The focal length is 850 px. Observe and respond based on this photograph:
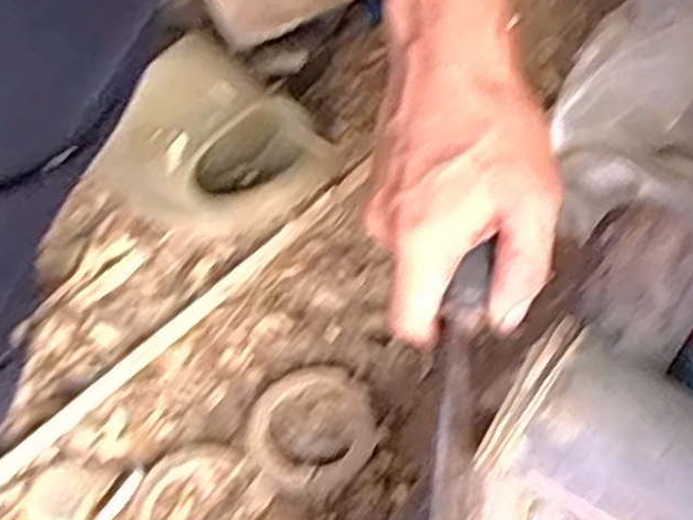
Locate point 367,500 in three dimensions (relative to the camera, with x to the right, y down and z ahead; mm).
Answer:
(11, 124, 434)

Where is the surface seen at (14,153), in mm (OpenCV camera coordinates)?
(-160, -51, 463)

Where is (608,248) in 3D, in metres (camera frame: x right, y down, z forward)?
(0.137, -0.006, 0.430)

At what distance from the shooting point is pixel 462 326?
13.87 inches

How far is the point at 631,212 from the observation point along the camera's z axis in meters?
0.442

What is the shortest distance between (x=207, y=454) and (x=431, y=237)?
0.199m

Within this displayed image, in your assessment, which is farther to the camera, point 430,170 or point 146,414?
point 146,414

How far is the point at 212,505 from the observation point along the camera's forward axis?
0.448 metres

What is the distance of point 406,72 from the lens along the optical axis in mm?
339

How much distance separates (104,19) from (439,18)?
202 mm

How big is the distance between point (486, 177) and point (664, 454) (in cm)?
12.8

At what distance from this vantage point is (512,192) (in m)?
0.328

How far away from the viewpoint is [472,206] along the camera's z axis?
1.070 ft

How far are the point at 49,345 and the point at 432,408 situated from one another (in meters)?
0.217

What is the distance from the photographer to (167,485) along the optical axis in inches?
18.01

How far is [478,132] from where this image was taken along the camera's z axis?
0.325 metres

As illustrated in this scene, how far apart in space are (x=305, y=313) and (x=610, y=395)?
21.7 centimetres

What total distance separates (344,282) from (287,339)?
0.152ft

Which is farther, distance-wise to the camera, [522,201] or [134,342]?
[134,342]

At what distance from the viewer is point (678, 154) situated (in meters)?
0.498
